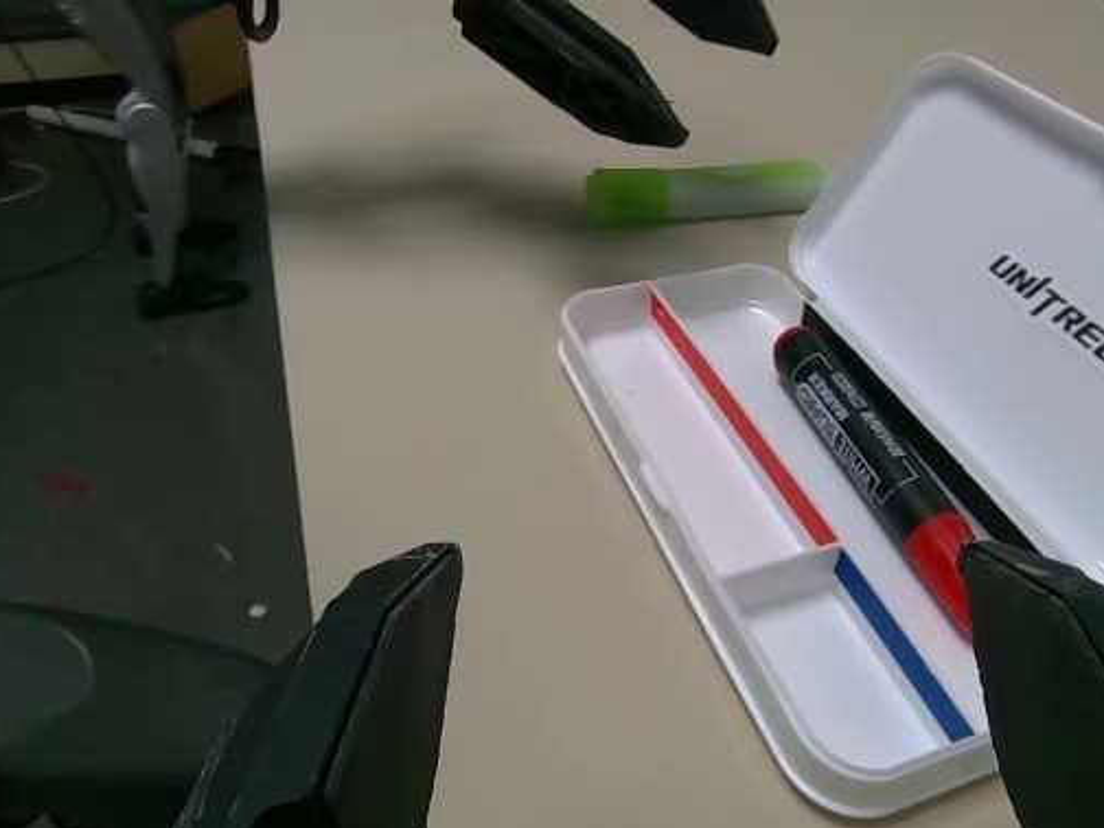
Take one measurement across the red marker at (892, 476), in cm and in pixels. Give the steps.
Actual span ≈ 1.8 cm
Edges: (863, 498), (916, 460)
Span in the image = √((916 − 863)² + (498 − 460)²) = 65 px
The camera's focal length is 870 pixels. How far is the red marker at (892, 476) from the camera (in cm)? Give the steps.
Depth = focal length × actual span / span in the image = 870 × 1.8 / 65 = 24.1 cm
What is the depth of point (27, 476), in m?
1.401
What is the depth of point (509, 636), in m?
0.213
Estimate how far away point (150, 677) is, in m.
0.389
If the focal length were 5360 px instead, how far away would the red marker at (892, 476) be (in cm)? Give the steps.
Depth = focal length × actual span / span in the image = 5360 × 1.8 / 65 = 148.4 cm
